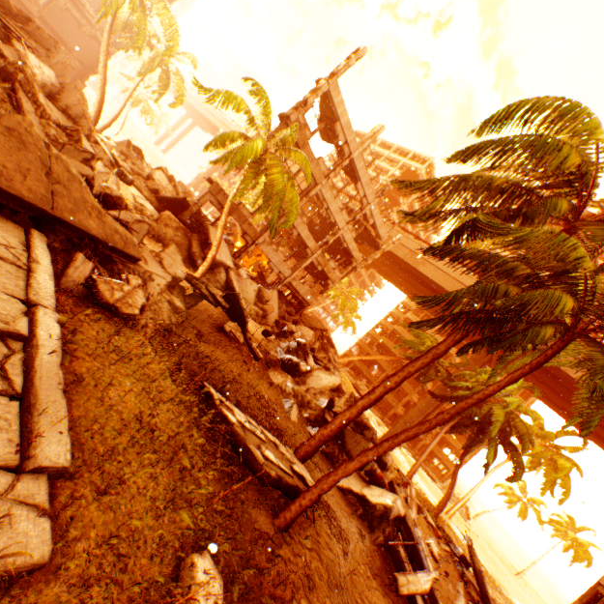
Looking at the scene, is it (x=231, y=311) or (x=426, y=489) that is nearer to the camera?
(x=231, y=311)

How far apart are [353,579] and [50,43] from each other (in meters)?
20.7

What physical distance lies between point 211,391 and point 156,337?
205 cm

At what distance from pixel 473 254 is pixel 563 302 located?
6.21ft

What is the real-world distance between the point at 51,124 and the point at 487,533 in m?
74.8

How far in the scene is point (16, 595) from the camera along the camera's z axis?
232 cm

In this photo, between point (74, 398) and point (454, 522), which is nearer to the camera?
point (74, 398)

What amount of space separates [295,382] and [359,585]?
9.02m

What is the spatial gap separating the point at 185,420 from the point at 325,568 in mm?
4551

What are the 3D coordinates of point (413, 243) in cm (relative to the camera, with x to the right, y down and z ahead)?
(1379, -732, 3839)

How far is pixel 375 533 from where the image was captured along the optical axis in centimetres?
1018

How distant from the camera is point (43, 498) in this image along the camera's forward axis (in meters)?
2.82

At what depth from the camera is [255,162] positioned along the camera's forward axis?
552 inches

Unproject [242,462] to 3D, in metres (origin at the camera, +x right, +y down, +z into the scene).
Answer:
(-1.31, 3.51, 6.75)

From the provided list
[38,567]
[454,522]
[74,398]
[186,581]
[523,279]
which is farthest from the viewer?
[454,522]

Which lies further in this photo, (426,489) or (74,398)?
(426,489)

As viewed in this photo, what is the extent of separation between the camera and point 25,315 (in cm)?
425

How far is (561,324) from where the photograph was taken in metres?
5.46

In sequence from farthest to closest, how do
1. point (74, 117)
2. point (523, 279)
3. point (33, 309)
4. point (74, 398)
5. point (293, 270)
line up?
point (293, 270)
point (74, 117)
point (523, 279)
point (33, 309)
point (74, 398)

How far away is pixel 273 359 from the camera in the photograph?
1575cm

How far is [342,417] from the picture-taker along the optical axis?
9.12 meters

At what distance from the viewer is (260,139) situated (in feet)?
39.8

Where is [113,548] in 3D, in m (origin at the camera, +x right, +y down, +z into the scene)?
(-1.84, 2.40, 3.00)
